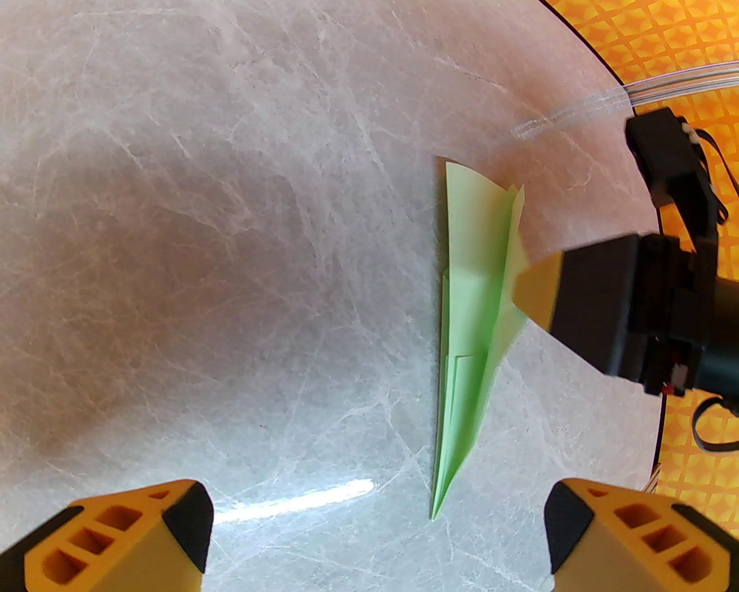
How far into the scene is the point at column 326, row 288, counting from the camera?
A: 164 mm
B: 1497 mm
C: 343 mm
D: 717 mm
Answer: A
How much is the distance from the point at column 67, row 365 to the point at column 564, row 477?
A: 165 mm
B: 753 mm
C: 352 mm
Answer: C
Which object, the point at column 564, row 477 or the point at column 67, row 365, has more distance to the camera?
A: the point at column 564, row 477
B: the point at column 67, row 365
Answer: A
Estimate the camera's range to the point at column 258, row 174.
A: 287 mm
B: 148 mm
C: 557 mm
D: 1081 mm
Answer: B
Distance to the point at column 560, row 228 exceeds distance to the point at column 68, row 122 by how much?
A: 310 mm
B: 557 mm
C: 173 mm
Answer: C
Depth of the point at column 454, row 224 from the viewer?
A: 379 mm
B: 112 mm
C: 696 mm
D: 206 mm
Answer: D
